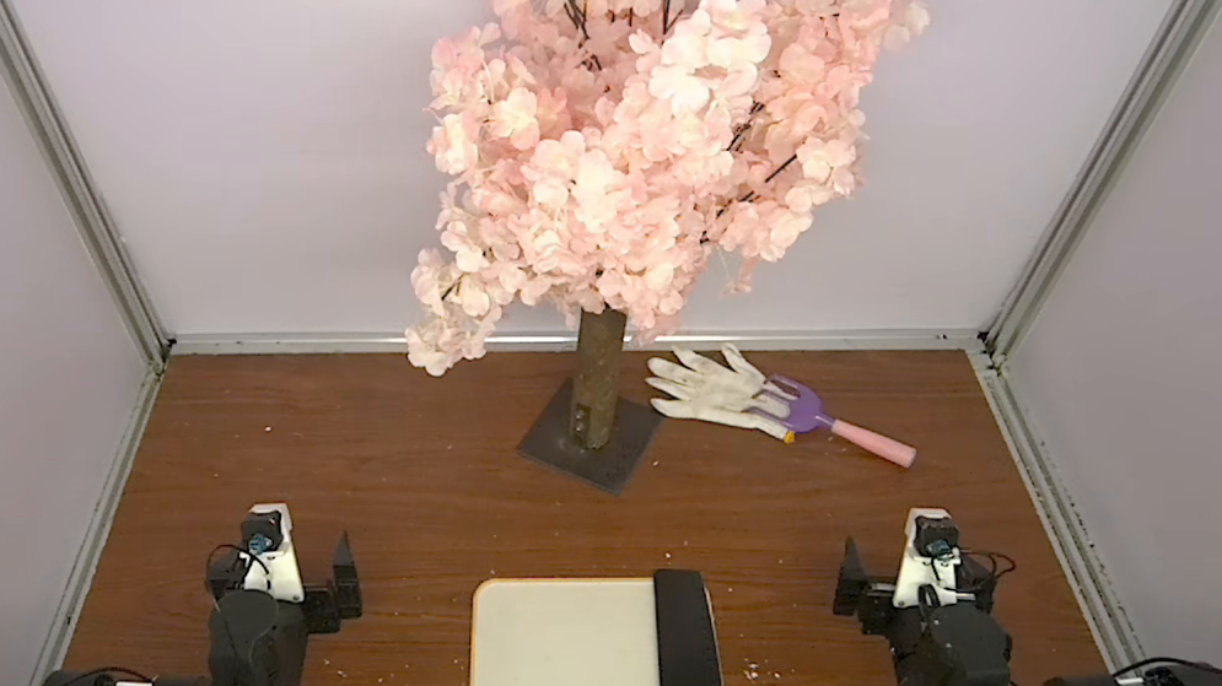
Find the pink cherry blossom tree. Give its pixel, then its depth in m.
(618, 125), 0.617 m
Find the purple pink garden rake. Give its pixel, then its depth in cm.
(807, 414), 113.6 cm
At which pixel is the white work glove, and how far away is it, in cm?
(685, 382), 118.7 cm
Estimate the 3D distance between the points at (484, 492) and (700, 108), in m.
0.647
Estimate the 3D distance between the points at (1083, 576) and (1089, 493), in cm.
12.8
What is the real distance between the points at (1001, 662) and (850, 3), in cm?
53.6
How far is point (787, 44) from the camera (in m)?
0.724
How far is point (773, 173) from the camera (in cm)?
77.0
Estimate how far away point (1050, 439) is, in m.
1.183
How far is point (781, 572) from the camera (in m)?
1.011
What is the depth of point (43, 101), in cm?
96.8
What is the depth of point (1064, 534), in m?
1.064
